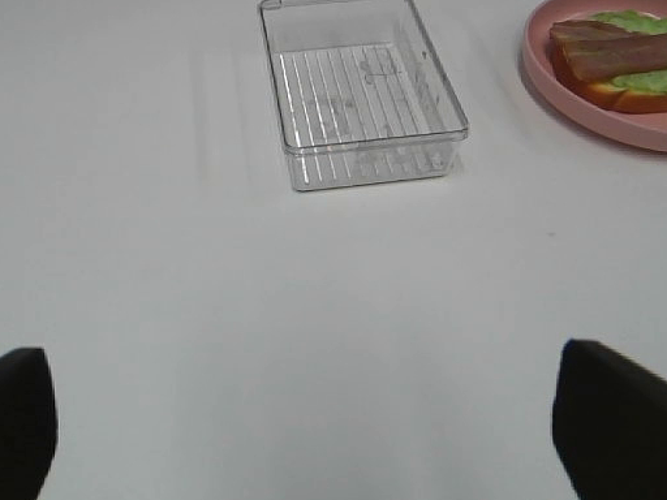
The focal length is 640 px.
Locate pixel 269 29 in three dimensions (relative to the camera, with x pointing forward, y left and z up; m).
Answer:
(0.561, 0.057, 0.196)

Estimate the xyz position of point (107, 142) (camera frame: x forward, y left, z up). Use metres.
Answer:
(0.501, 0.179, 0.085)

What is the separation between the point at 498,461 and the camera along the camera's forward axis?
0.361m

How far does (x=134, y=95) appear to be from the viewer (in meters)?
0.536

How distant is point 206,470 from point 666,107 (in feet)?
1.465

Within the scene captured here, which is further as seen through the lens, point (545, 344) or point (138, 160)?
point (138, 160)

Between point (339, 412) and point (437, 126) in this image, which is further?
point (437, 126)

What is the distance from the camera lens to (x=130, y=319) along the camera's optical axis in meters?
0.404

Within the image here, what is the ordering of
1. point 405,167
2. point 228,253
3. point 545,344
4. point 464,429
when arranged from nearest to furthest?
point 464,429
point 545,344
point 228,253
point 405,167

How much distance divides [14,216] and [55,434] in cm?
37.9

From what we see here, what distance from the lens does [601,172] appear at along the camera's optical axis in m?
0.499

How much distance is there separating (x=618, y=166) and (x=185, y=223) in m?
0.330

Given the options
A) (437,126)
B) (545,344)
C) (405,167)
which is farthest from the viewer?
(437,126)

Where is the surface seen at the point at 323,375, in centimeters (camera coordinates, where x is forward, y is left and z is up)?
(38.6, 0.6, -7.5)

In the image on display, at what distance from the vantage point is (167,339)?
1.303 feet

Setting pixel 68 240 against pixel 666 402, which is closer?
pixel 666 402

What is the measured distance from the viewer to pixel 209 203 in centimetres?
46.7

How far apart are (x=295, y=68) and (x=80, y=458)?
1.195 ft

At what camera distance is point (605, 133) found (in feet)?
1.667

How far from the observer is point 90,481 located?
0.344 metres

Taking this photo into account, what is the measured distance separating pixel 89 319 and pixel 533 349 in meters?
0.276

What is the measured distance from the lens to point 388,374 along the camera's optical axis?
0.389 metres

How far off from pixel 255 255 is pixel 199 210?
0.059 meters
